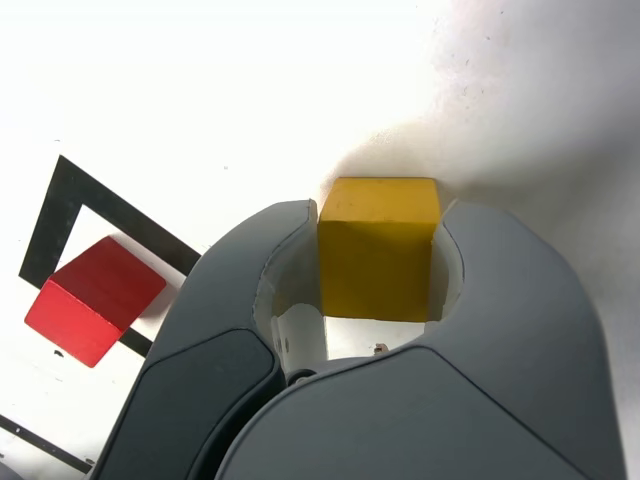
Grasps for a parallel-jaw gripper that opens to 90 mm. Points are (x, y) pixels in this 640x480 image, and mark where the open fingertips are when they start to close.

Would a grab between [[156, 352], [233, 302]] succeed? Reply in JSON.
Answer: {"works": false, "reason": "misses"}

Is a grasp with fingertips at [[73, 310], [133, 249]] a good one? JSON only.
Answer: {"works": true}

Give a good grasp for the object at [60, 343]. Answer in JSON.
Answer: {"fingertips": [[61, 251], [160, 325]]}

